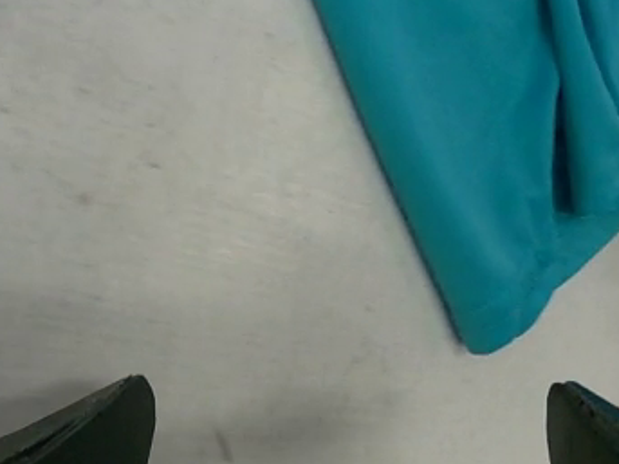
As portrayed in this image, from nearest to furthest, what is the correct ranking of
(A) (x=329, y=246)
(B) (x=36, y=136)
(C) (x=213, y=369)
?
(B) (x=36, y=136) < (C) (x=213, y=369) < (A) (x=329, y=246)

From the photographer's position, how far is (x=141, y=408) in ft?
0.470

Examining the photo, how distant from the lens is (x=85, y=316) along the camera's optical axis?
17.4 cm

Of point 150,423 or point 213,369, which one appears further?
point 213,369

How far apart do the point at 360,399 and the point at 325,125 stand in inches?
3.40

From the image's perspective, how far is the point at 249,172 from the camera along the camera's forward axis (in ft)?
0.664

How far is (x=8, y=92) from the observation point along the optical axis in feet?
0.544

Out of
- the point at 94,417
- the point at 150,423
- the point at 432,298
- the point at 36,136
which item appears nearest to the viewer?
the point at 94,417

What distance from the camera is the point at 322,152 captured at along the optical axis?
0.218 m

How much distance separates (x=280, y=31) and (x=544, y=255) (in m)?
0.131

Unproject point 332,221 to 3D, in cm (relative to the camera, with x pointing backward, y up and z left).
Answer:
(-21.9, 0.3, -0.7)

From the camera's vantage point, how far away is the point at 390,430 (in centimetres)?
23.2

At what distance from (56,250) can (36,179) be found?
0.054ft

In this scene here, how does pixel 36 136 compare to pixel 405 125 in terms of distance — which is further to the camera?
pixel 405 125

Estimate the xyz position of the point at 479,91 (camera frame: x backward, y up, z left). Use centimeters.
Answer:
(-24.9, 4.9, -5.9)

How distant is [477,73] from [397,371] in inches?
4.18

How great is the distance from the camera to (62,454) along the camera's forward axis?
107 millimetres

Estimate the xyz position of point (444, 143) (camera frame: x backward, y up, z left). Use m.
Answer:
(-0.230, 0.028, -0.044)

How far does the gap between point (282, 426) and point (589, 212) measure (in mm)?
149

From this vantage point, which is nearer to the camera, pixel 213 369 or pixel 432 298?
pixel 213 369

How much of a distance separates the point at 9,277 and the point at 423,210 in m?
0.122

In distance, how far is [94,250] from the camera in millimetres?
175

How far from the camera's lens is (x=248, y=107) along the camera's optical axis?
7.98 inches
